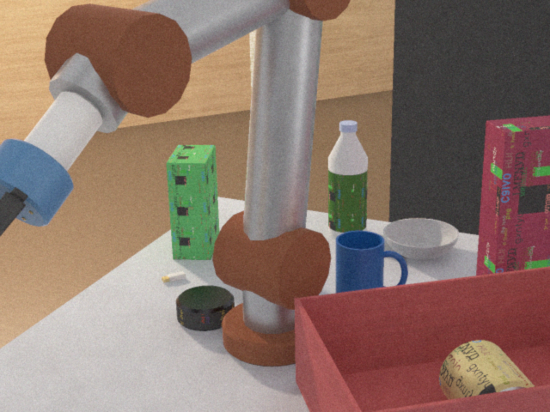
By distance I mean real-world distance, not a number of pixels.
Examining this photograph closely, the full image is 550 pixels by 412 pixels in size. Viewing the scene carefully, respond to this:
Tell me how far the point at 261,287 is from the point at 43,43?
3.268 m

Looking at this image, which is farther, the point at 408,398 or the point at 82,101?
the point at 408,398

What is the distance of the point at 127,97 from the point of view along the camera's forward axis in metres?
0.917

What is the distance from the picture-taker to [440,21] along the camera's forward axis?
2.318 m

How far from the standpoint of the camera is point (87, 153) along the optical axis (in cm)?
404.2

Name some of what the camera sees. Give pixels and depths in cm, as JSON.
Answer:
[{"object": "bowl", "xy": [420, 238], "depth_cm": 155.2}, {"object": "bottle", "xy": [347, 183], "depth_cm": 153.1}]

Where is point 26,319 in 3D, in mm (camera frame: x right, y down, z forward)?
(-718, 329, 2584)

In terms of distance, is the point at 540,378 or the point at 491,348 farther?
the point at 540,378

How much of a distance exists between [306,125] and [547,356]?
1.467 feet

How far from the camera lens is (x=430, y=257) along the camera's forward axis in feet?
4.803

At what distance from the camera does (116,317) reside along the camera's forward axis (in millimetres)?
1327

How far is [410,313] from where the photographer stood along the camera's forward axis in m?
1.151

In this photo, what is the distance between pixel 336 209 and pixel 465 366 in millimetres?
567

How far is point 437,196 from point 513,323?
1.314 meters

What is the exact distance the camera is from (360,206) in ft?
5.098

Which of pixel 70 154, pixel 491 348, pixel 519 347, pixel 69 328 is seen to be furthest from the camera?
pixel 69 328

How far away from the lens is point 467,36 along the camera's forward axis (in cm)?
230.1

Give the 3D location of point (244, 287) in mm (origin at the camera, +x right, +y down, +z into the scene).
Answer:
(-40, 108, 1187)
